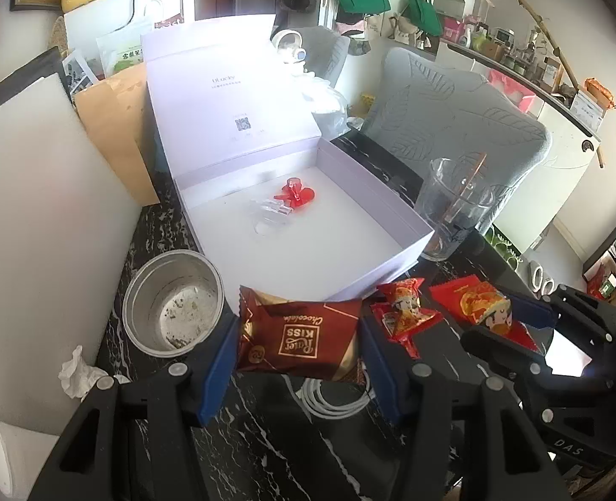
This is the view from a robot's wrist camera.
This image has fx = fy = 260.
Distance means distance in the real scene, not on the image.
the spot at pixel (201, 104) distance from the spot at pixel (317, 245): 253 mm
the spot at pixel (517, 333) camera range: 118 mm
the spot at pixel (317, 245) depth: 311 mm
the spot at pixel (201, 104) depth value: 299 mm
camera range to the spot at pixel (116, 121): 219 mm
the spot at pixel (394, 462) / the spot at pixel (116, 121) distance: 466 mm
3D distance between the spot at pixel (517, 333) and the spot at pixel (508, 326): 10 mm
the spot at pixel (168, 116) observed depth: 280 mm
